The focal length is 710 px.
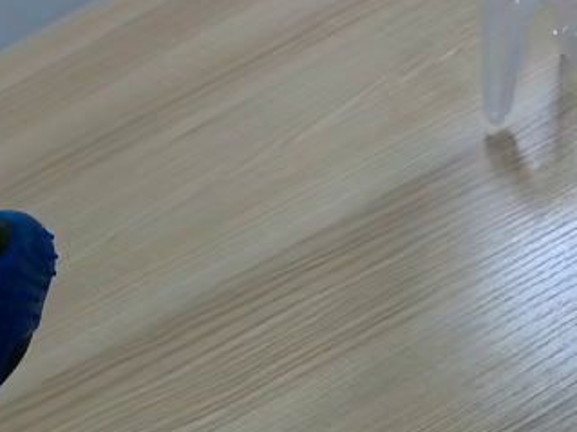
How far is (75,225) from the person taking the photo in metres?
0.466

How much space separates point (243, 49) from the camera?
20.99 inches

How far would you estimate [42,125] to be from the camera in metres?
0.554

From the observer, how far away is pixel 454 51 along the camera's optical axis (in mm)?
457

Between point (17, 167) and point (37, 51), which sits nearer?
point (17, 167)

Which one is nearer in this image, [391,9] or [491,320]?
[491,320]

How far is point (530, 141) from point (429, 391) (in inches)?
6.13

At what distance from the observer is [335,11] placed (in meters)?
0.528

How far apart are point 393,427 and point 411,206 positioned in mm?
125

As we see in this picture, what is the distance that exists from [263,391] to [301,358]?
24mm

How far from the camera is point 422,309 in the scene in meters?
0.346

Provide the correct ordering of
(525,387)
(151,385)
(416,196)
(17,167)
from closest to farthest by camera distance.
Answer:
(525,387), (151,385), (416,196), (17,167)

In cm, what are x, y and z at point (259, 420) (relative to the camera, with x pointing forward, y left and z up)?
(33.5, 1.4, -9.6)

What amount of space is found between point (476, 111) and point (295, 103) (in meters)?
0.121

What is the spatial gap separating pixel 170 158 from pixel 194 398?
18.4 cm

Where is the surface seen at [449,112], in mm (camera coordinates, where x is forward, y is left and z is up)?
(423, -95, 61)

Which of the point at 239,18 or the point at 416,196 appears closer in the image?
the point at 416,196

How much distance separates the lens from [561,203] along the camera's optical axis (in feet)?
1.175

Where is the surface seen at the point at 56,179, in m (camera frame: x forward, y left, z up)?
(0.505, 0.165, 0.026)

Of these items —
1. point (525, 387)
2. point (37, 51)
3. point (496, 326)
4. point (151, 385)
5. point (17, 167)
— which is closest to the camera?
point (525, 387)

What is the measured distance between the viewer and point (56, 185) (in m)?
0.500

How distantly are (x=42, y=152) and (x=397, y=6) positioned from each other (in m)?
0.283

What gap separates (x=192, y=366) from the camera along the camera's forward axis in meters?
0.367
